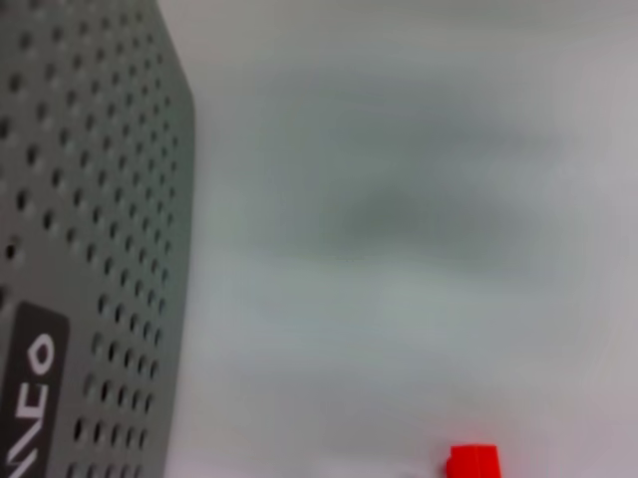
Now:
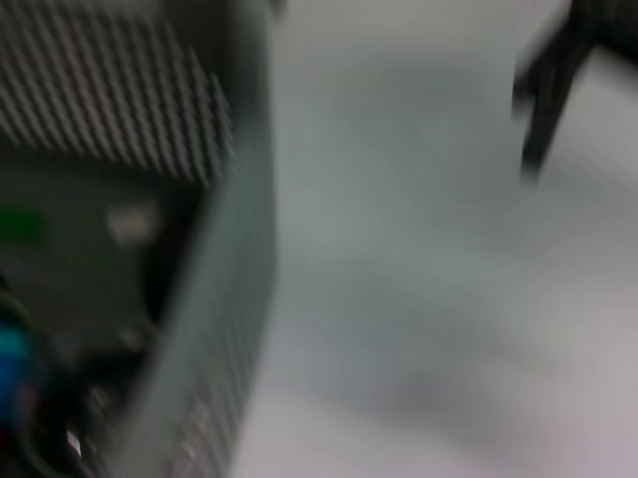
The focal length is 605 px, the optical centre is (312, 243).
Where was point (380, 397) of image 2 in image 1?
[363, 238]
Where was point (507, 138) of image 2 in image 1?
out of view
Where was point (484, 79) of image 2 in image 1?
out of view
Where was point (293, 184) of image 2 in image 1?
out of view
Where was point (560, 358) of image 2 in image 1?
[597, 130]
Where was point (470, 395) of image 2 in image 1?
[481, 208]
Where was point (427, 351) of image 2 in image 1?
[415, 162]
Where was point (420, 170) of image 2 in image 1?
out of view
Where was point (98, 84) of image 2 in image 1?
out of view
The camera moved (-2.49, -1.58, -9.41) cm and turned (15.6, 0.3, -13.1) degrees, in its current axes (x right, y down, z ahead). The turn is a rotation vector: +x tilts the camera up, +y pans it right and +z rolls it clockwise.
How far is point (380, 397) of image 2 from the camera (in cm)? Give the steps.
Same point in image 1: (363, 238)
Lens distortion: small
With the camera's turn undone = (363, 238) rotated by (-15.6, -0.3, 13.1) degrees = (342, 417)
Parallax in x = 342 - 380 = -38 px
Pixels from centre = 342 - 312 = 30 px
Depth = (focal length * move right - pixels from centre * move ahead) / parallax = (605 * (-2.49) - 30 * (-9.41)) / (-38) = (-1506.45 - (-282.3)) / (-38) = -1224.15 / (-38) = 32.2 cm
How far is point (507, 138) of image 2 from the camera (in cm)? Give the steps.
Same point in image 1: out of view, so can't triangulate
Depth by eye: about 44.5 cm
